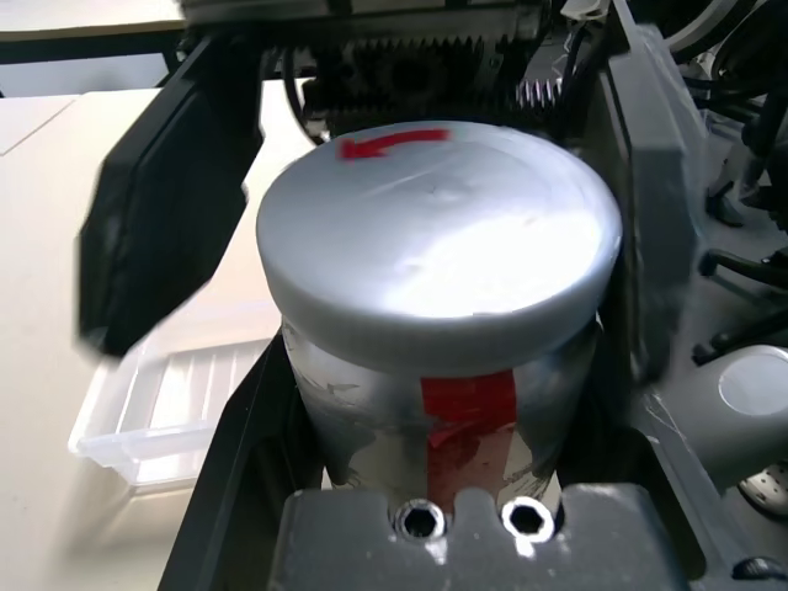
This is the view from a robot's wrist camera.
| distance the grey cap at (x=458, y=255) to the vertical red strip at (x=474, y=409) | 0.025 metres |
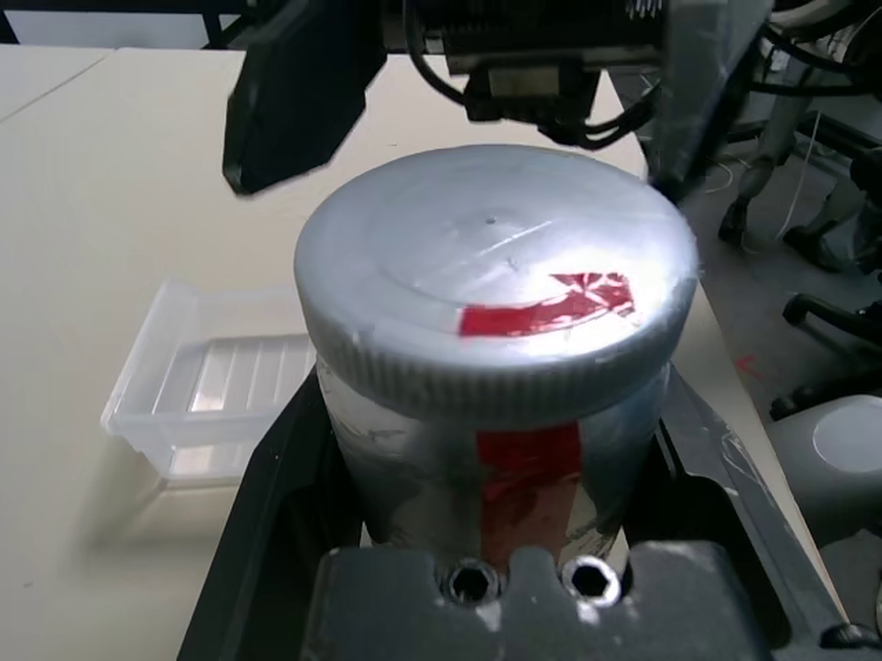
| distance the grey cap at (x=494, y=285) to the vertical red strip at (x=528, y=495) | 0.029 metres |
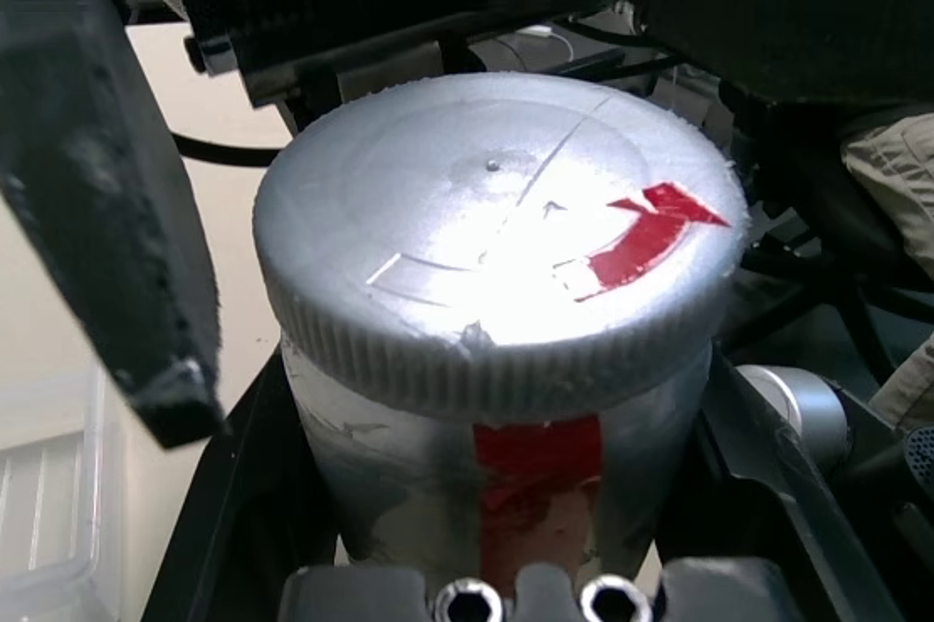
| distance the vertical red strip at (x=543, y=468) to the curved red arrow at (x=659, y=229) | 0.030 metres |
